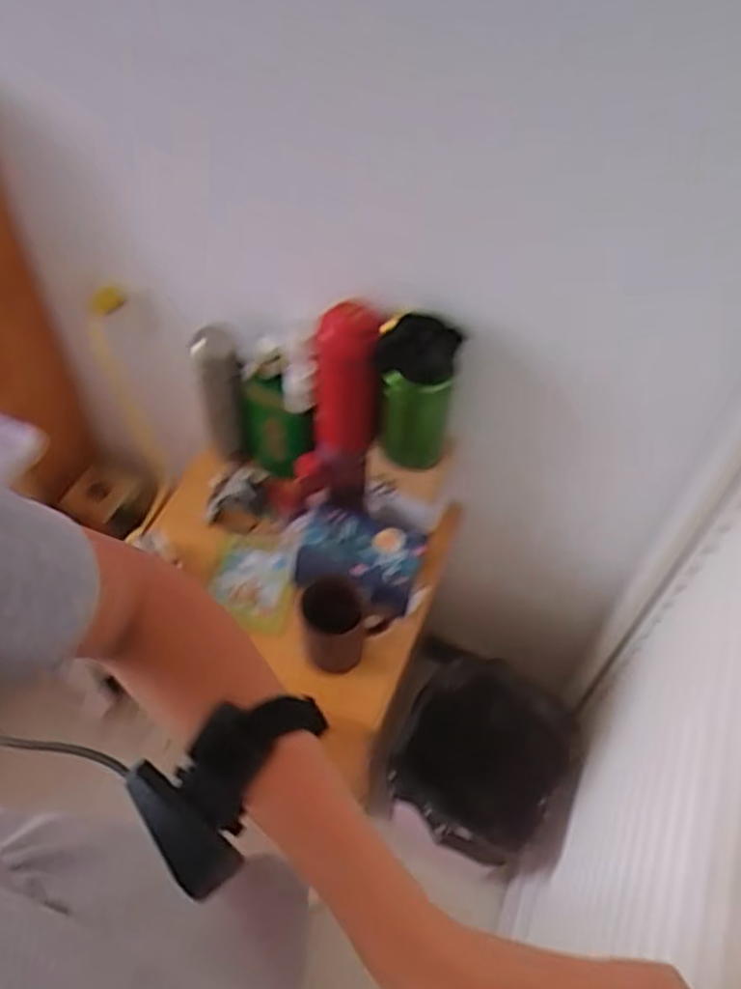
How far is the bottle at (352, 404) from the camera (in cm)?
96.2
